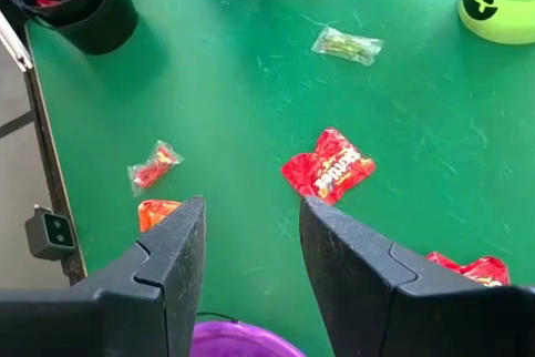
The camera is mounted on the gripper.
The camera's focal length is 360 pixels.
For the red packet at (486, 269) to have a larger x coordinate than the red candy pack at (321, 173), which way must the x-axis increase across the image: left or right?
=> right
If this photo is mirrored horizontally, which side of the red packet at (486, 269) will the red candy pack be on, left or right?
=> right
